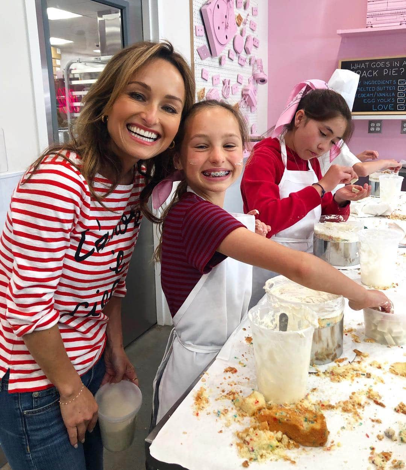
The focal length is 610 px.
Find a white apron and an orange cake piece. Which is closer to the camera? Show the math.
White apron: pixel (202, 327), depth ~ 126.3 cm
Orange cake piece: pixel (297, 424), depth ~ 95.0 cm
Depths: 95.0 < 126.3
Closer to the camera: orange cake piece
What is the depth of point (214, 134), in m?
1.250
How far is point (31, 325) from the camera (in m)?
1.045
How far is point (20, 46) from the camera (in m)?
1.612
